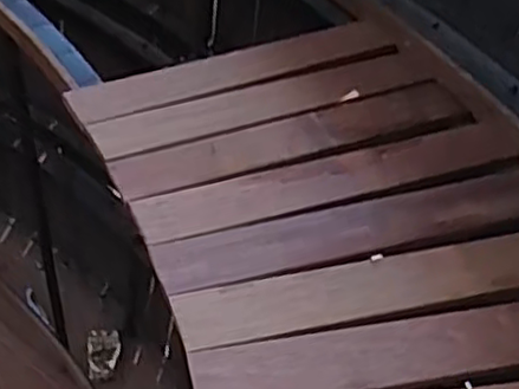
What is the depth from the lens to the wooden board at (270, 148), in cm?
84.3
